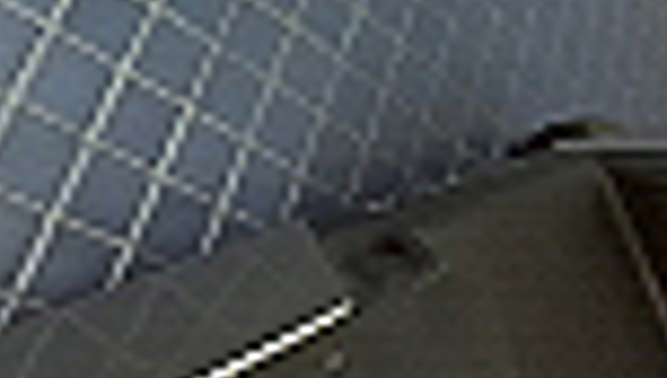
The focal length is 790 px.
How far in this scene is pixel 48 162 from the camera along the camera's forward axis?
515 millimetres

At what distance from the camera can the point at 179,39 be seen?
0.571 m

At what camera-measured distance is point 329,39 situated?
0.651 meters

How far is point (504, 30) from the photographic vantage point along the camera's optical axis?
79.1 centimetres

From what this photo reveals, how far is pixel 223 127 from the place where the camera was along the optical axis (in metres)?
0.587

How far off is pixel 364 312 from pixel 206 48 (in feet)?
1.059

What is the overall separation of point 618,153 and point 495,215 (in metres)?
0.139

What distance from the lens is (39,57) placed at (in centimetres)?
51.6

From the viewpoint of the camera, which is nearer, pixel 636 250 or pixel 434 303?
pixel 434 303

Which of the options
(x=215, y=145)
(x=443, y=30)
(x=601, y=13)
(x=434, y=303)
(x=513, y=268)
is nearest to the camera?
(x=434, y=303)

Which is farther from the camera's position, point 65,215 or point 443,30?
point 443,30

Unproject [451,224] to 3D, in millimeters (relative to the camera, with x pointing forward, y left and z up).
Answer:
(422, -64, -19)

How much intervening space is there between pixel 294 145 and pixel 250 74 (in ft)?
0.209

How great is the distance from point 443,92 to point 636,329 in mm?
325

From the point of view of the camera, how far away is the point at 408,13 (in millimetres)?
710

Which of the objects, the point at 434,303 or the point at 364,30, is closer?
the point at 434,303

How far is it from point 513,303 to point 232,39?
0.985 ft

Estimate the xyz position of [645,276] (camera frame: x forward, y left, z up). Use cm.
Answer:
(48.8, -20.0, -5.7)

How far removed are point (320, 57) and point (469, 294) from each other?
34.0 centimetres

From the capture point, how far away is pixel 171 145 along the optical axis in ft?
1.844

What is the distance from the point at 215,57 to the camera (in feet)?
1.930

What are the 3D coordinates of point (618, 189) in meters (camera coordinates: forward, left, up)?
(0.495, -0.186, 0.000)

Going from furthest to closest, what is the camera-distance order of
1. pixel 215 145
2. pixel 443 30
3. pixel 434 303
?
pixel 443 30 > pixel 215 145 > pixel 434 303
